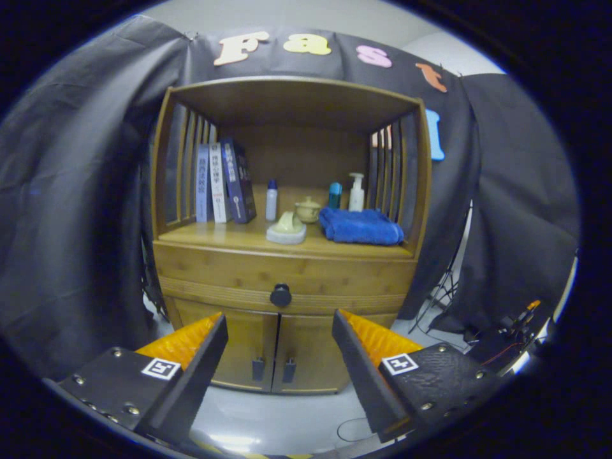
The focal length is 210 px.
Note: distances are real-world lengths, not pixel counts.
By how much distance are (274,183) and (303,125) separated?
0.259 m

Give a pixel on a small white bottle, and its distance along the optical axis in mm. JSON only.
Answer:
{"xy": [271, 201], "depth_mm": 603}

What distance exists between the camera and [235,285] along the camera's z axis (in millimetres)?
351

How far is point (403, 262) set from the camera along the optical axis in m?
0.369

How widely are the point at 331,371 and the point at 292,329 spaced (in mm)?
240

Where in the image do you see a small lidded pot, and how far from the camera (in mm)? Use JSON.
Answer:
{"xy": [307, 209], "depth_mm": 598}

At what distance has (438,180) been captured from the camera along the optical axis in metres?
0.806

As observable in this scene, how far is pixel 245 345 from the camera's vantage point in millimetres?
400

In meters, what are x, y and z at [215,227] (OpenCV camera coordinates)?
(-0.224, -0.008, 0.488)

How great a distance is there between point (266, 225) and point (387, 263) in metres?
0.332

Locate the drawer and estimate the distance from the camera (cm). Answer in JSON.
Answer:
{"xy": [285, 277], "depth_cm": 35.4}

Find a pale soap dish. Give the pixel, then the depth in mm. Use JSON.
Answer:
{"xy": [286, 229], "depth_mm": 395}

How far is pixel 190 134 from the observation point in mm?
437

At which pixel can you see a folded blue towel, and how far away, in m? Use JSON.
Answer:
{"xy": [361, 226], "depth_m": 0.431}

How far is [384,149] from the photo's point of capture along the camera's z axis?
1.766 feet

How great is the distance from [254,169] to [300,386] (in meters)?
0.829

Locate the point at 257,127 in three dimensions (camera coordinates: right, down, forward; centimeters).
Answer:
(-15.5, -41.4, 63.6)

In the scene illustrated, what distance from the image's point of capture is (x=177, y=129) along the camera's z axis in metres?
0.634

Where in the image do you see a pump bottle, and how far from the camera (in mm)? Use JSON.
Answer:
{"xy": [356, 192], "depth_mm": 625}

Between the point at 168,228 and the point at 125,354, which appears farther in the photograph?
the point at 168,228

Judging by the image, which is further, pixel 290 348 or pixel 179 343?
pixel 290 348

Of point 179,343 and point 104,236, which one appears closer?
point 179,343

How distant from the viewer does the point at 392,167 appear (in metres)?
0.502
